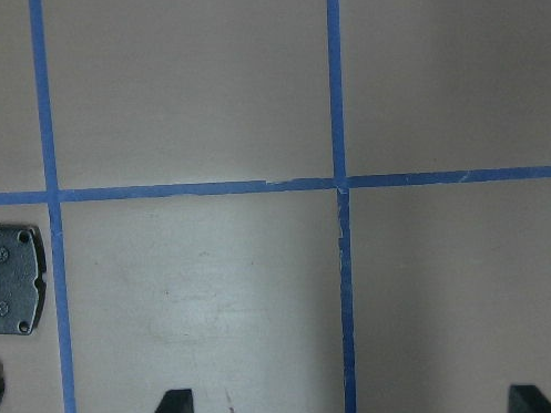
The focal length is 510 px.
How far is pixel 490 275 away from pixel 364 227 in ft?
0.38

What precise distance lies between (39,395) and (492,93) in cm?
46.3

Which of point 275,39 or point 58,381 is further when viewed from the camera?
point 58,381

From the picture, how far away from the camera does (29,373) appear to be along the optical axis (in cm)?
45.2

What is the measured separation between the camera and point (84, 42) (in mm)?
430

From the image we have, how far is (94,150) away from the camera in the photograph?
0.44m

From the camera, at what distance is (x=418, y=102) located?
0.42 metres

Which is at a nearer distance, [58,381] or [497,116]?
[497,116]

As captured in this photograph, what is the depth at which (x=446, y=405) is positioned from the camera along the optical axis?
0.44 metres

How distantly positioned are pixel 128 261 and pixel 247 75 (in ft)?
0.61

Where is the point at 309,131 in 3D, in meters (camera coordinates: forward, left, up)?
(0.428, -0.029, 0.063)

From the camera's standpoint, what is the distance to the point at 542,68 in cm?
41.6

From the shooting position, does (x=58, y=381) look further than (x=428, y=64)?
Yes

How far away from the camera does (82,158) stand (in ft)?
1.43

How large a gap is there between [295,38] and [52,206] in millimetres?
245

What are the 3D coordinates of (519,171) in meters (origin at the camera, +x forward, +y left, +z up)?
(0.422, -0.205, 0.030)

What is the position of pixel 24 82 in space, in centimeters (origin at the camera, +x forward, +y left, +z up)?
(43.4, 20.4, 10.1)

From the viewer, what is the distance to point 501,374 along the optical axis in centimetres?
43.6

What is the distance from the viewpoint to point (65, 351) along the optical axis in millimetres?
449

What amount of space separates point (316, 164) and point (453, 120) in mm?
121

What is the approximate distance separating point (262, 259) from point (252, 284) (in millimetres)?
23
